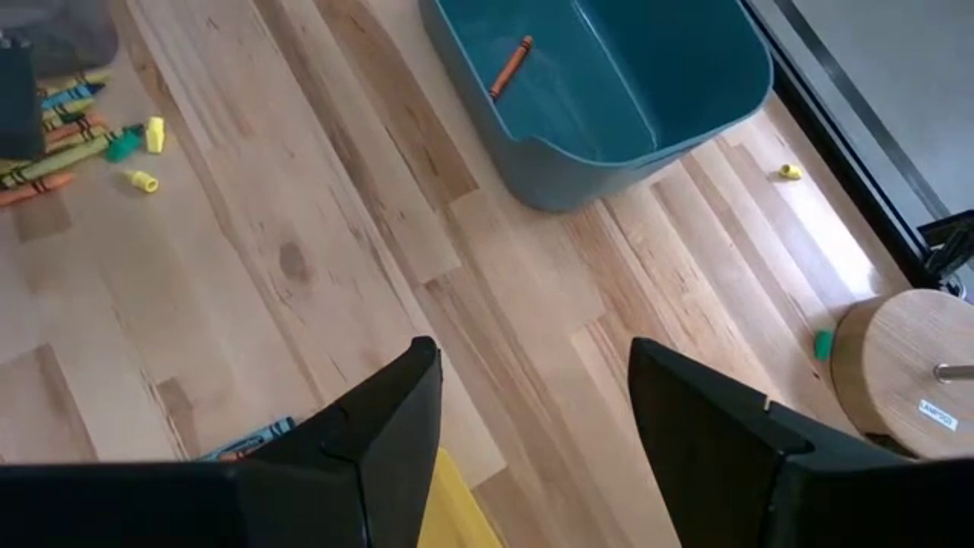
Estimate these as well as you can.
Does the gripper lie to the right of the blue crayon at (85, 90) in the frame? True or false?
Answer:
True
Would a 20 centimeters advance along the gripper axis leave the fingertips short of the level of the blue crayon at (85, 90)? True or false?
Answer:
True
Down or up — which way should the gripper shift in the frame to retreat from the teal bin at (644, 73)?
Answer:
Down
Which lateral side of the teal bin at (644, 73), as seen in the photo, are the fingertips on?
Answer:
Left
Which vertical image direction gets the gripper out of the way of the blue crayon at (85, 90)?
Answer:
Down
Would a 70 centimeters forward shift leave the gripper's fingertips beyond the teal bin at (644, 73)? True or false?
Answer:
True
